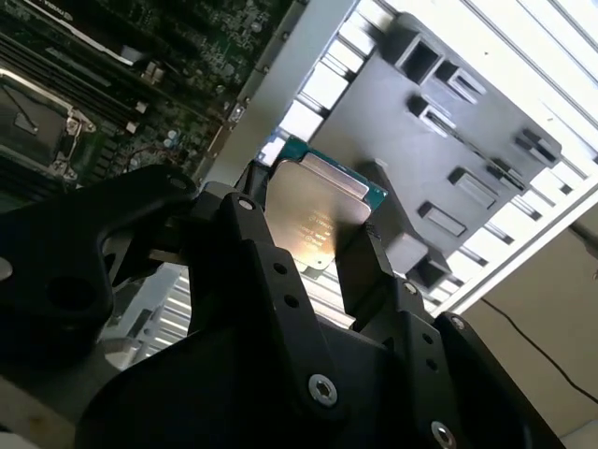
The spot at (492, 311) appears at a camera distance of 1672 mm.
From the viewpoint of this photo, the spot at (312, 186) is 136 mm away.
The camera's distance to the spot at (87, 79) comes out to 306 mm.
